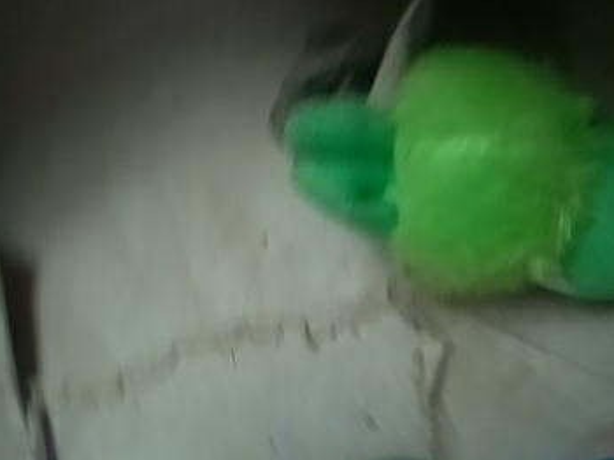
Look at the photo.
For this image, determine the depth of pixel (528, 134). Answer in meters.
0.094

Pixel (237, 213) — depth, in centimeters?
15.2

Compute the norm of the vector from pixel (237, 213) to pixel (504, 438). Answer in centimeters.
8.5

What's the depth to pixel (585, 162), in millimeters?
97

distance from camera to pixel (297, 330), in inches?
5.6

